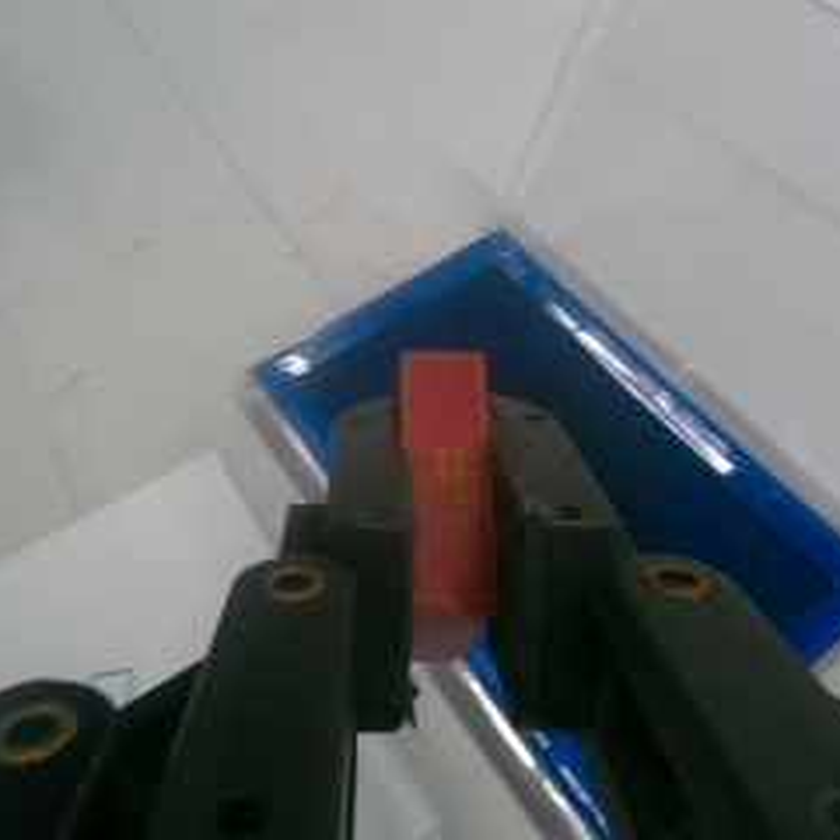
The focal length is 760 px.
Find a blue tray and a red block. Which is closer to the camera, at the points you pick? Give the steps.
Blue tray: at (680, 474), depth ≈ 17.5 cm
Red block: at (446, 488), depth ≈ 9.1 cm
Depths: 9.1 < 17.5
Closer to the camera: red block
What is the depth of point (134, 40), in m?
0.310
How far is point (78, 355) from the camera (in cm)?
22.7
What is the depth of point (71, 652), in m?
0.179
